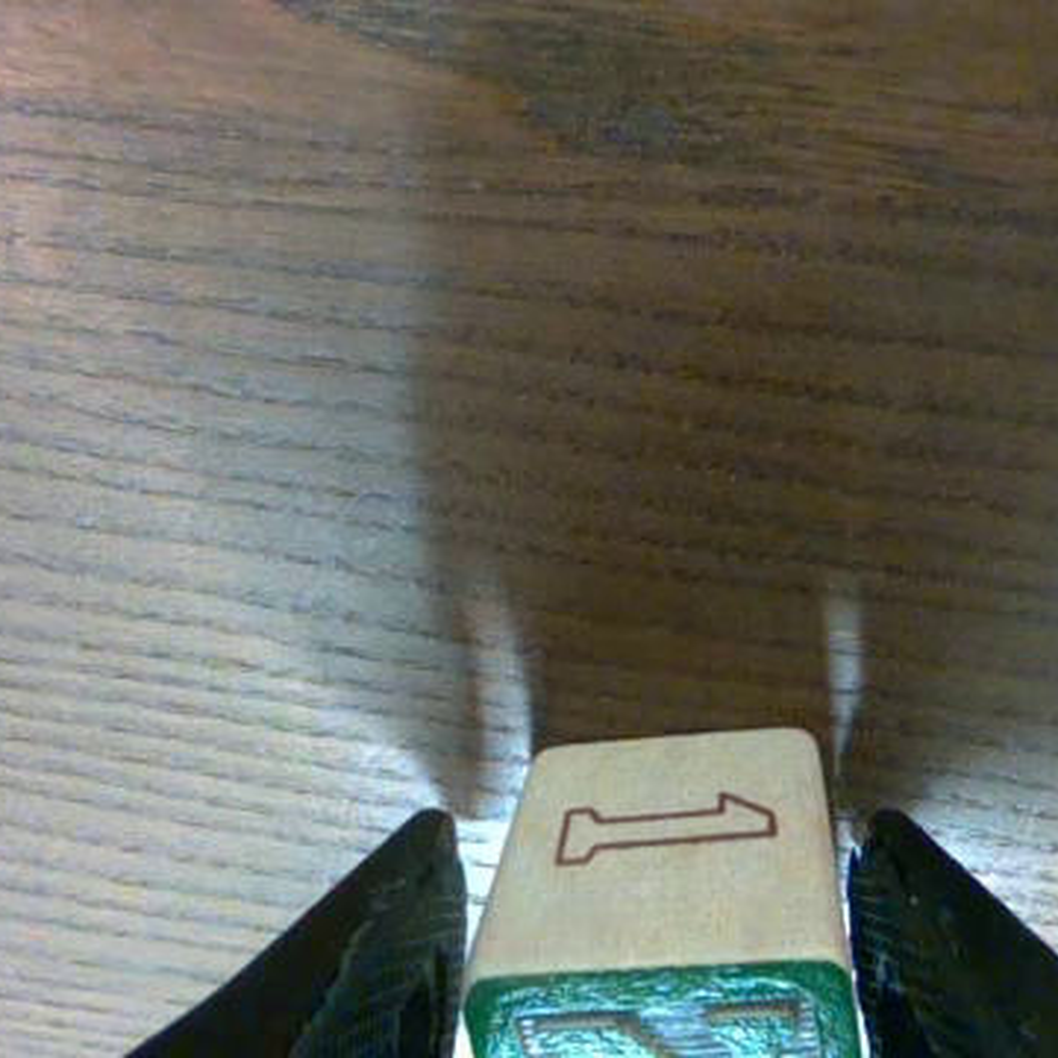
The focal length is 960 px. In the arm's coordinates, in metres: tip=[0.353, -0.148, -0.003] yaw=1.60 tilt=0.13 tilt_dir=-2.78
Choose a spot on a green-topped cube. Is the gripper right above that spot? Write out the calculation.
Green-topped cube: pixel (656, 865)
Where the gripper would land: (637, 867)
Error right in the image ≈ 0.002 m
Error up in the image ≈ 0.009 m
Image right, in the arm's axes = (cos(yaw), sin(yaw)) = (cos(1.60), sin(1.60)) = (-0.029, 1.000)
Image up, in the arm's axes = (-sin(yaw), cos(yaw)) = (-1.000, -0.029)
Move = error right · image right + error up · image up = 0.002 · (-0.029, 1.000) + 0.009 · (-1.000, -0.029) = (-0.009, 0.002) m
Target = tip + move = (0.353, -0.148) + (-0.009, 0.002) = (0.344, -0.146) m
Length of the move = √((-0.009)² + 0.002²) = 0.009 m
Lined up (within 0.02 m)? 0.009 < 0.02, so yes
